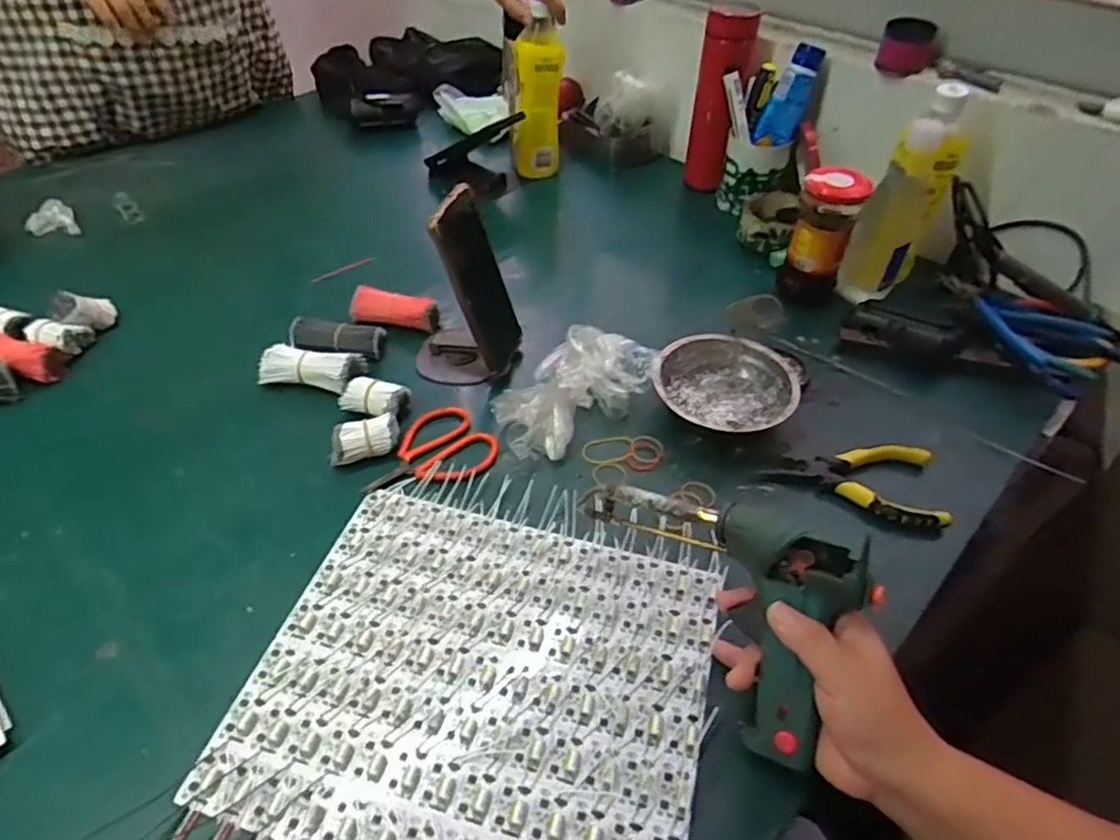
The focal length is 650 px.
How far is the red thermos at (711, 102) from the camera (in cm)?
80.7
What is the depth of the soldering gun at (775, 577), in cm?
41.0
